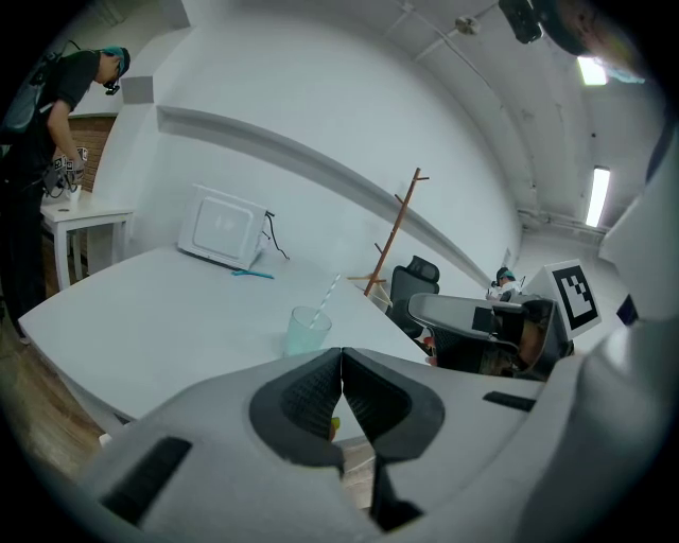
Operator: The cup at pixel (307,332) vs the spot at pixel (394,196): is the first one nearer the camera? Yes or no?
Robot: Yes.
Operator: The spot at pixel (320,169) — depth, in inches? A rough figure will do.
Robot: 42 in.
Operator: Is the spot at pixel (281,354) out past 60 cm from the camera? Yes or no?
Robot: No.
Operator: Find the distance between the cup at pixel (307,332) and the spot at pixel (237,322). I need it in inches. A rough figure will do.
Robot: 7 in.
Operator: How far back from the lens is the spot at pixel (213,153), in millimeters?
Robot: 783 mm.
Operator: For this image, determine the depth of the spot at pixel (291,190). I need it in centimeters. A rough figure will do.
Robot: 104 cm.
